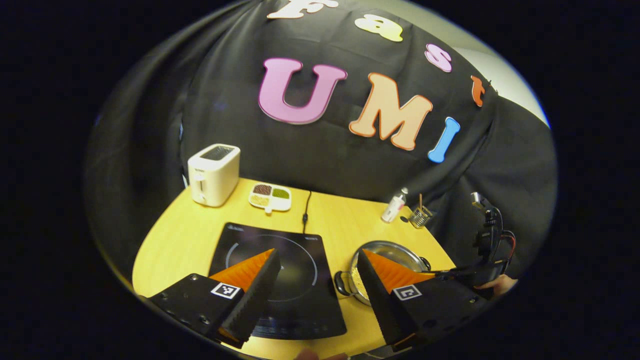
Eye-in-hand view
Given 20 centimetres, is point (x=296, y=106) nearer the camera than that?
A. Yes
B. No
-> B.
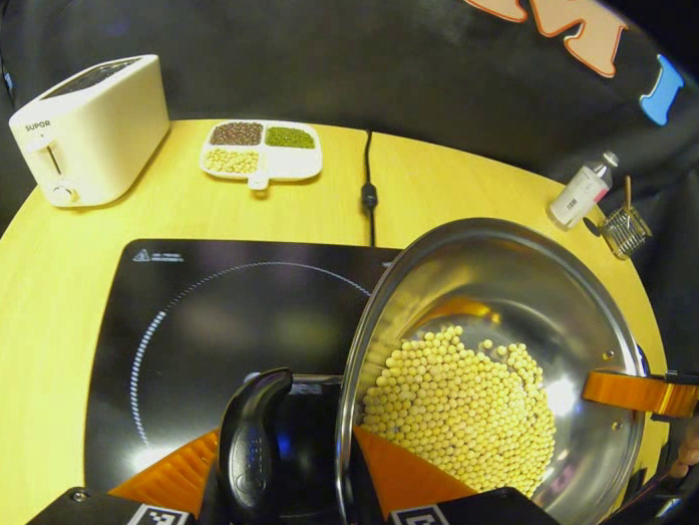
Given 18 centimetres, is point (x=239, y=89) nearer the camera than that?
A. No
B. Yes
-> A.
